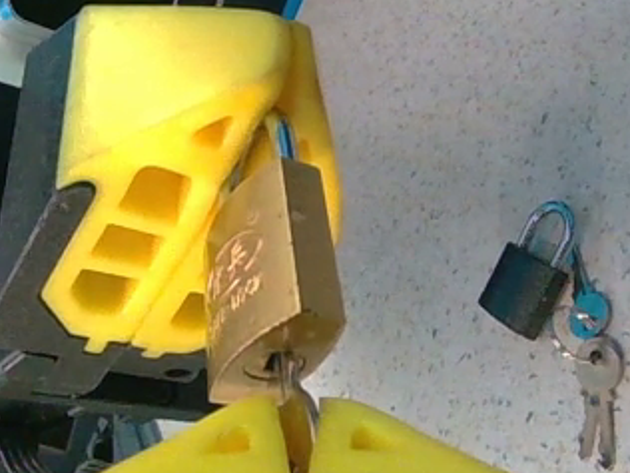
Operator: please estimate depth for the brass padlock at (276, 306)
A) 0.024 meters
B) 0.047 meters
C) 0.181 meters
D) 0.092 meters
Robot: D) 0.092 meters
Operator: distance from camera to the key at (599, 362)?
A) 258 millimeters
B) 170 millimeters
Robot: A) 258 millimeters
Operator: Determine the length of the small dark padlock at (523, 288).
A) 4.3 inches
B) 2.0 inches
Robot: B) 2.0 inches
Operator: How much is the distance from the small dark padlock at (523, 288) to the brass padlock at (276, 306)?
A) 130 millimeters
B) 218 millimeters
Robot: B) 218 millimeters
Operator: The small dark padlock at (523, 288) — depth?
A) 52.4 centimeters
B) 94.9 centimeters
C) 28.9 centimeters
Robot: C) 28.9 centimeters
